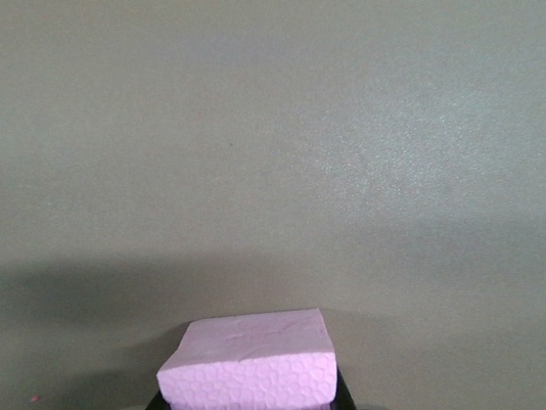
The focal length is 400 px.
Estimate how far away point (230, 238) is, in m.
0.19
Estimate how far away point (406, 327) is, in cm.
19.4
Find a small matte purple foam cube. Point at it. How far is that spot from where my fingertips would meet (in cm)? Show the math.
Where the fingertips would meet: at (257, 381), depth ~ 16.4 cm
Small matte purple foam cube: at (247, 381), depth ~ 12.5 cm
Ahead = object depth - fingertip depth = 12.5 - 16.4 = -3.9 cm
Right of the fingertips ~ 0.0 cm
Down from the fingertips ~ -1.4 cm
Distance = sqrt(ahead**2 + right**2 + down**2) = sqrt((-3.9)**2 + 0.0**2 + (-1.4)**2) = 4.1 cm
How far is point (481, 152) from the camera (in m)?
0.19
